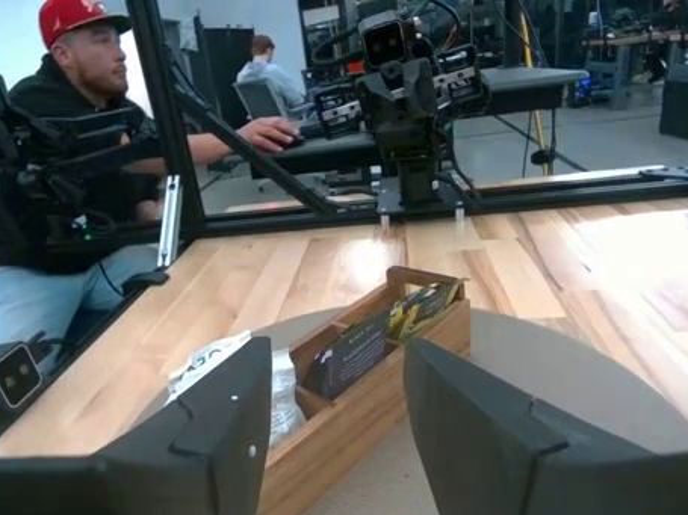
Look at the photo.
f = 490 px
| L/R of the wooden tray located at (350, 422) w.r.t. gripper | right |
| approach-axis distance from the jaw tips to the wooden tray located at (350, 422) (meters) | 0.154 |
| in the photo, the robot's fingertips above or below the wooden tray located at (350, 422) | above |
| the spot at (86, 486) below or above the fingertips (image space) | below |
